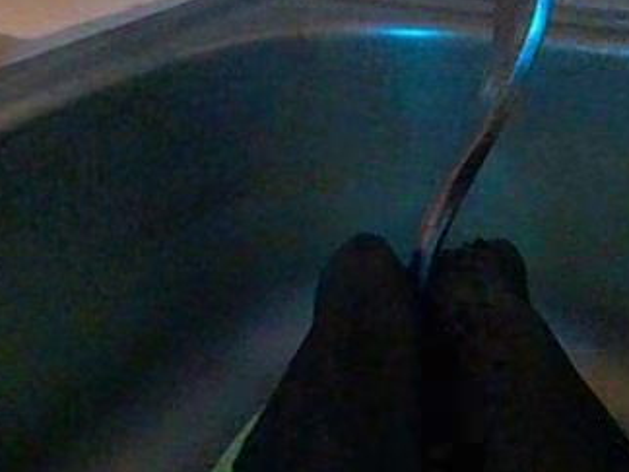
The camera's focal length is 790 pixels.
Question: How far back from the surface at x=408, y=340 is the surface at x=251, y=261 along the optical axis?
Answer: about 30.6 centimetres

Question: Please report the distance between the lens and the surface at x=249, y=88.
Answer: about 35.3 centimetres

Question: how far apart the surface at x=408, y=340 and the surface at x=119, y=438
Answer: about 29.0 centimetres

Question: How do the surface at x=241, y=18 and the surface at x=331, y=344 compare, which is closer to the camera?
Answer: the surface at x=331, y=344

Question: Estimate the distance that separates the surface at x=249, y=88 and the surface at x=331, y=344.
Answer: about 29.1 centimetres

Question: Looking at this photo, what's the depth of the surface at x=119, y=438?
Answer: about 33.9 centimetres

